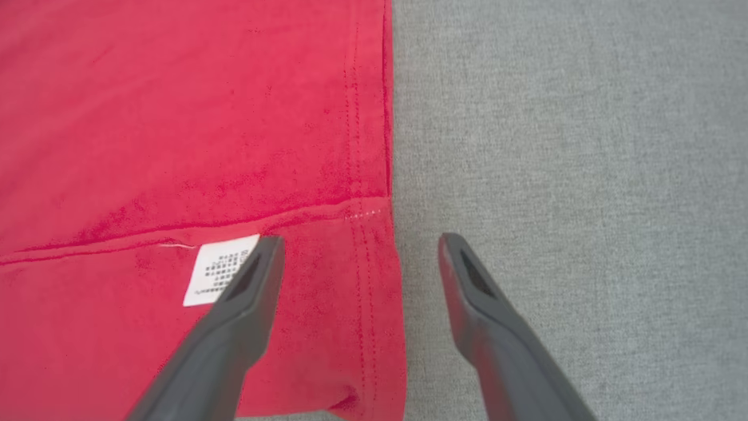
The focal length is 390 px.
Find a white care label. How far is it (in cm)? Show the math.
Pixel: (223, 255)
Endpoints: (184, 306), (232, 240)
Apparent size = sqrt((232 - 184)^2 + (306 - 240)^2) = 82 px
Actual size: about 3.4 cm
Distance from the camera = focal length * actual size / apparent size = 390 * 3.4 / 82 = 16.2 cm
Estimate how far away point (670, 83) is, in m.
0.181
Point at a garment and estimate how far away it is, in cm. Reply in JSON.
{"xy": [128, 113], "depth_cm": 19.3}
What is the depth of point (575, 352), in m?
0.166
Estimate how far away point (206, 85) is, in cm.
19.5
